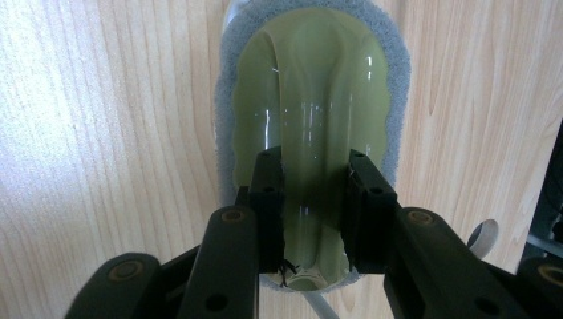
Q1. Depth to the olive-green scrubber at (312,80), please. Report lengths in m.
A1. Somewhere near 0.091 m.

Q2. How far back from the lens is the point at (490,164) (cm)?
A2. It's roughly 26.7 cm from the lens.

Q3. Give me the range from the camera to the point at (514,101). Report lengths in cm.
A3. About 25.3 cm.

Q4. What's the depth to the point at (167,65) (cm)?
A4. Estimated at 13.8 cm.

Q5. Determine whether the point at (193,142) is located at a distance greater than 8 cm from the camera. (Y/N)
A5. Y

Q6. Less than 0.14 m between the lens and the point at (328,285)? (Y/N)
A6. Y

